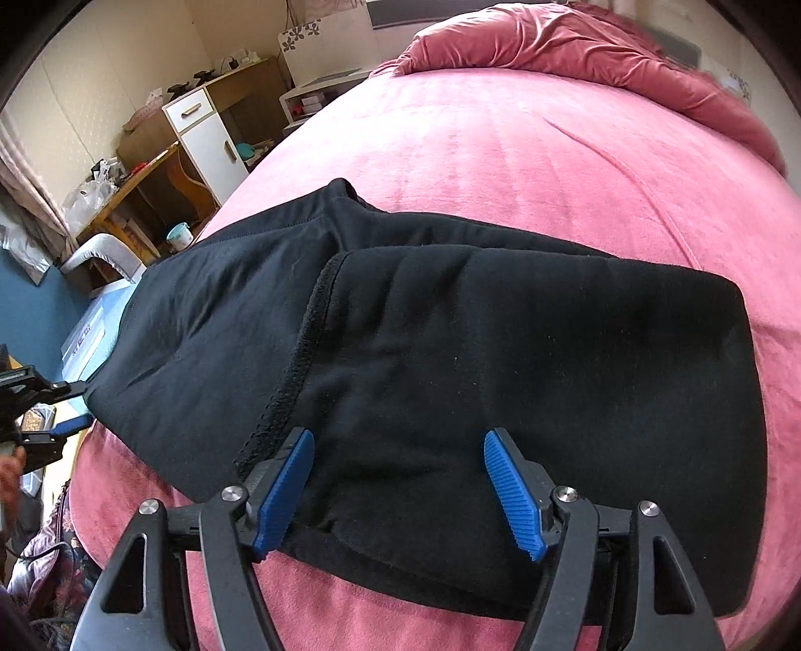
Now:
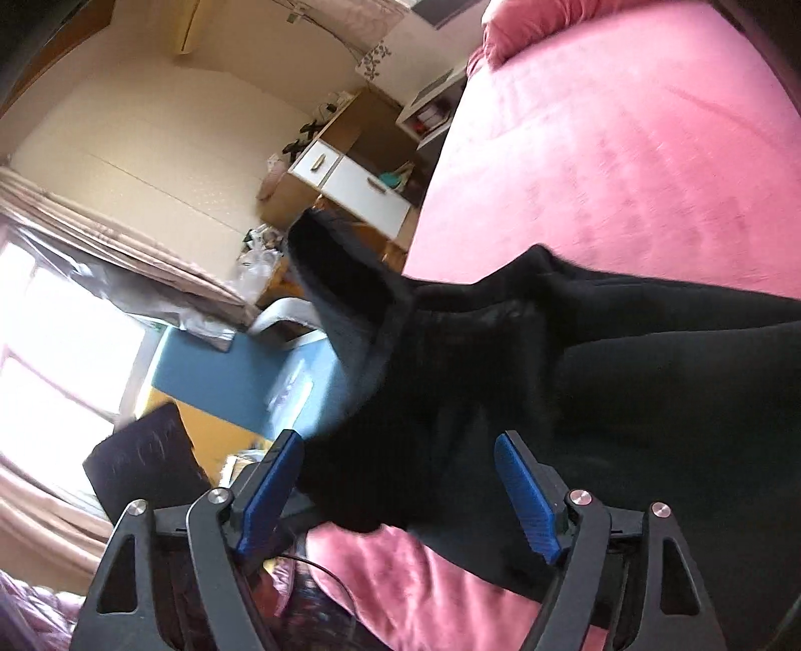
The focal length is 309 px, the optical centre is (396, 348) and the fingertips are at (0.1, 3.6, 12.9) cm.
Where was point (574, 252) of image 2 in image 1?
[381, 203]
